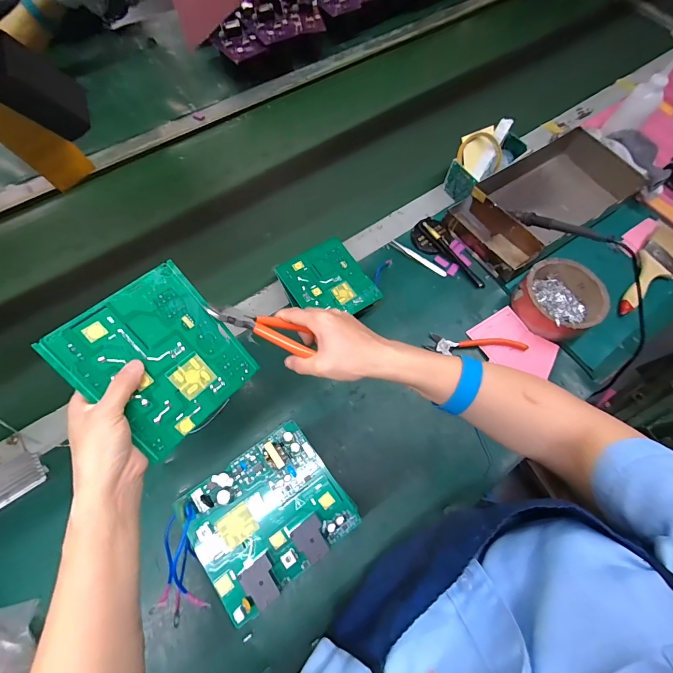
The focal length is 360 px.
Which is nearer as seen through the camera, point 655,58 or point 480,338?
point 480,338

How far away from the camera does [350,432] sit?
0.508 m

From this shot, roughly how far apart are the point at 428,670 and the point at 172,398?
0.868ft

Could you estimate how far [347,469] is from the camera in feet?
1.599

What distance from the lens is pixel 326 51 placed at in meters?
0.834

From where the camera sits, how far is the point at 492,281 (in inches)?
23.81

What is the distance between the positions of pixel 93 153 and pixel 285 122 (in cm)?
38.4

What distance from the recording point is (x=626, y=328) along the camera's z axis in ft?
1.912

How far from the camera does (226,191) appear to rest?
2.298ft

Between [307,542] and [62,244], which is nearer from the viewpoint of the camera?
[307,542]

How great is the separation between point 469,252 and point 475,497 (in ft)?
1.274

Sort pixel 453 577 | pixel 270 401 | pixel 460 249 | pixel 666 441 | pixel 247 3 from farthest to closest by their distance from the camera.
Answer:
1. pixel 247 3
2. pixel 666 441
3. pixel 460 249
4. pixel 270 401
5. pixel 453 577

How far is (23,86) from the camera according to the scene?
0.694 ft

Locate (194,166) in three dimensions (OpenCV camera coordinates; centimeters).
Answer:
(-27.9, -33.5, 70.9)

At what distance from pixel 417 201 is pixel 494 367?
44.2 cm

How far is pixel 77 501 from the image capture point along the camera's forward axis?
258 mm

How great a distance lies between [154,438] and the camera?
306 millimetres

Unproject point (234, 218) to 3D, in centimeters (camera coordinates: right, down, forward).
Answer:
(-19.9, -23.0, 70.2)

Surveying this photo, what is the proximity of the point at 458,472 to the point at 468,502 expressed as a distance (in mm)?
38

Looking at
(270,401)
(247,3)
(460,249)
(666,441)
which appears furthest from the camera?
(247,3)

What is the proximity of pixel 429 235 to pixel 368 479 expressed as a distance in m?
0.414

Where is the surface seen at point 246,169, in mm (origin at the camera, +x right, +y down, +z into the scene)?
(-177, -327, 706)

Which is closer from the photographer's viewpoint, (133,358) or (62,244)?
(133,358)
